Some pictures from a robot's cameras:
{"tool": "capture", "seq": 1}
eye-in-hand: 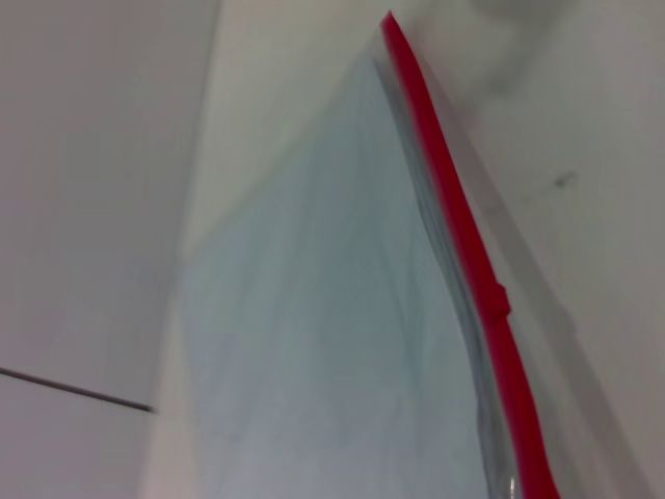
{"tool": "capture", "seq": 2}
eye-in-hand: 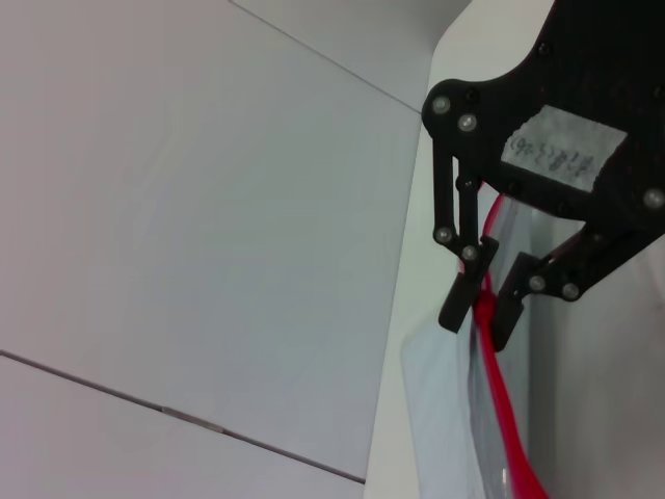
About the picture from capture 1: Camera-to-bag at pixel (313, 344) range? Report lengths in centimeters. Roughly 31.9 cm
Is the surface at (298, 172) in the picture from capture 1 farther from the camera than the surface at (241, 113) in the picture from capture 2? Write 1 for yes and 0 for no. 0
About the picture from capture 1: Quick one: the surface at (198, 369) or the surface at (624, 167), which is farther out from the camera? The surface at (198, 369)
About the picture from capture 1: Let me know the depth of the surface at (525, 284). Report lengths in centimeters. Roughly 23.9 cm
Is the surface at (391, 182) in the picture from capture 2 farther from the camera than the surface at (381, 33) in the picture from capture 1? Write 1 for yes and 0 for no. 1
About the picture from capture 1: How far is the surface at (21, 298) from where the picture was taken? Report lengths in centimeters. Roughly 37.9 cm
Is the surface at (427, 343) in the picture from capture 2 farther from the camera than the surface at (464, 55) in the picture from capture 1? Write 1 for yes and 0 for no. 1
